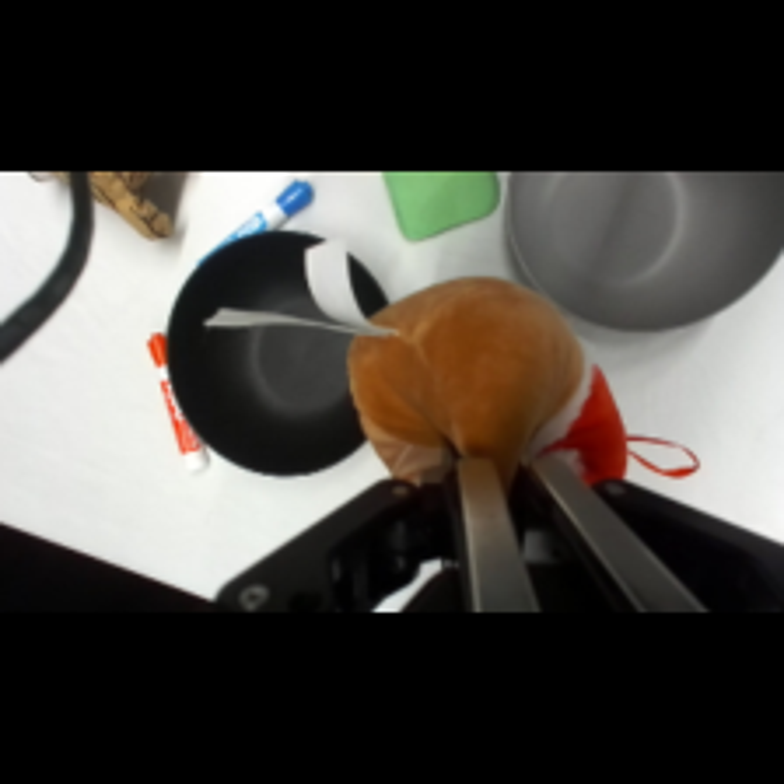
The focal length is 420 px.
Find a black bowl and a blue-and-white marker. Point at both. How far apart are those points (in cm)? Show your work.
Black bowl: at (274, 400), depth ~ 36.8 cm
Blue-and-white marker: at (299, 194), depth ~ 33.5 cm
Offset in the image plane ~ 16.7 cm
Depth offset = 36.8 - 33.5 = 3.3 cm
Distance = sqrt(offset in the image plane**2 + depth offset**2) = sqrt(16.7**2 + 3.3**2) = 17.0 cm
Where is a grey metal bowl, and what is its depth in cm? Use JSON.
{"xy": [614, 250], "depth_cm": 32.0}
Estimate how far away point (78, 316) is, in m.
0.385
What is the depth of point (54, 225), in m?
0.378
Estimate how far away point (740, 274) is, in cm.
27.0
